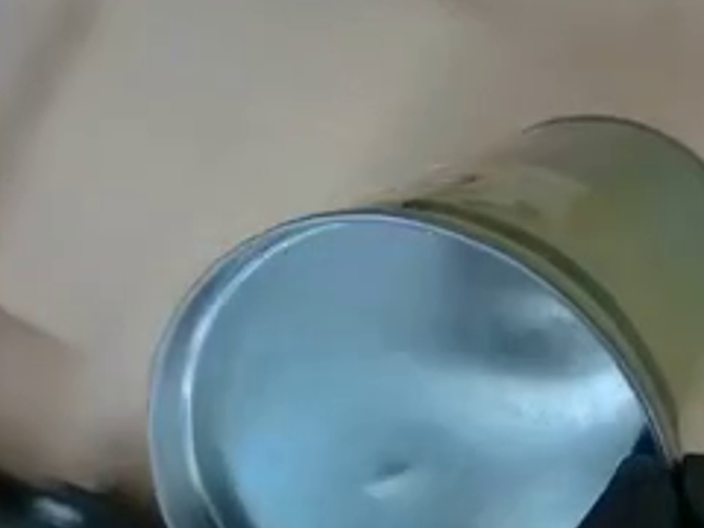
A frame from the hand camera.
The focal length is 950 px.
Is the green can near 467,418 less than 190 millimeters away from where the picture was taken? yes
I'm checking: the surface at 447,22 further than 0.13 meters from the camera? yes
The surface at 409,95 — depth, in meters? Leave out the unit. 0.321
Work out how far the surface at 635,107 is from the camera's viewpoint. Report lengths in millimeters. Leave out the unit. 308
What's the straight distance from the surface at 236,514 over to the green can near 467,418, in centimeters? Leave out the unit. 3.9
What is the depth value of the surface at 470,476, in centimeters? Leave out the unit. 13.5
